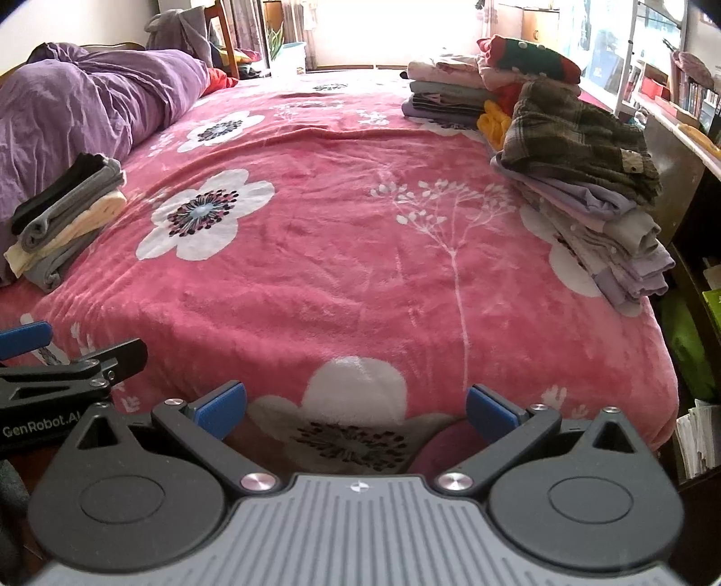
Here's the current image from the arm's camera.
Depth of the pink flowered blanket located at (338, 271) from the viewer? It's 38.7 cm away.
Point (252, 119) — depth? I'd estimate 76.8 cm.
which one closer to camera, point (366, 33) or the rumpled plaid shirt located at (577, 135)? The rumpled plaid shirt located at (577, 135), by the look of it.
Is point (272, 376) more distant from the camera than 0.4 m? no
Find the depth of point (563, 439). That's 7.2 cm.
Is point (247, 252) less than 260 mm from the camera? no
